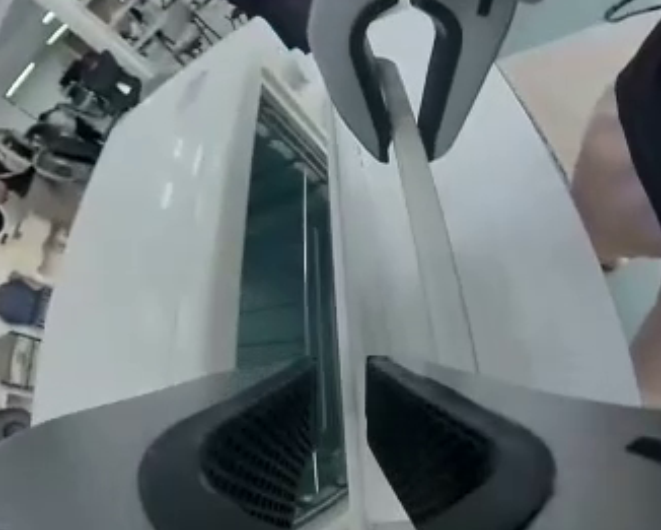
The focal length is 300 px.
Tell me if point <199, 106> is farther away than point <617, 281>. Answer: no
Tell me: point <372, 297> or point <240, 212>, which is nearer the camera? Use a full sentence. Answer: Checking point <372, 297> against point <240, 212>, the one with less depth is point <240, 212>.
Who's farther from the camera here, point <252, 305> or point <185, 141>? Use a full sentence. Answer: Checking point <252, 305> against point <185, 141>, the farther from the camera turns out to be point <252, 305>.
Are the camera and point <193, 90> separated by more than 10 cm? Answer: yes
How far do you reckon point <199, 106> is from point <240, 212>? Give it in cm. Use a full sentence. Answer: The distance separating point <199, 106> and point <240, 212> is roughly 11.6 cm.
